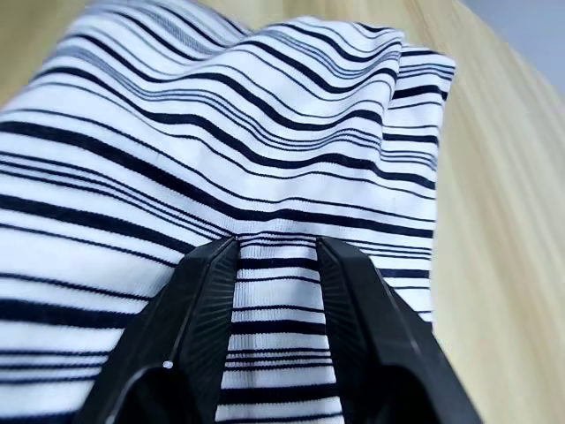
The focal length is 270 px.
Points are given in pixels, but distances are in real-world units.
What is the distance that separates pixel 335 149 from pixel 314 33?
77 millimetres

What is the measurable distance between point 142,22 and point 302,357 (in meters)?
0.15

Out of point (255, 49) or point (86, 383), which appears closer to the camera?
point (86, 383)

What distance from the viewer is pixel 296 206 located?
11.2 centimetres

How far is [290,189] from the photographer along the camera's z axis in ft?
0.37

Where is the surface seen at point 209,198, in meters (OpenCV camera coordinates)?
(-0.027, -0.011, 0.099)

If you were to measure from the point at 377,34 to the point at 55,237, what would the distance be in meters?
0.20

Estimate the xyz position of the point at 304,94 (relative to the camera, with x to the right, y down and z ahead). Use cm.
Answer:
(1.1, -6.6, 13.5)

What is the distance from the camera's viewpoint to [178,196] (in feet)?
0.31

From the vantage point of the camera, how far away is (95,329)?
2.76 inches

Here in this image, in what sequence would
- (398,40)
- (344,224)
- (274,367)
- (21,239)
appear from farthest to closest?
(398,40) → (344,224) → (274,367) → (21,239)

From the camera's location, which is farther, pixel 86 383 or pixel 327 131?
pixel 327 131

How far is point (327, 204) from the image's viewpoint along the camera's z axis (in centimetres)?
11.6

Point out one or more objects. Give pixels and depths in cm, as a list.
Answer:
- striped cloth [221, 132]: 10.8 cm

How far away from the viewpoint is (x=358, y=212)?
0.398 ft

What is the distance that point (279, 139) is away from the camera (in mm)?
120

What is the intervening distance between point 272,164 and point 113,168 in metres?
0.06

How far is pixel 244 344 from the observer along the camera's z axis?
0.09 m
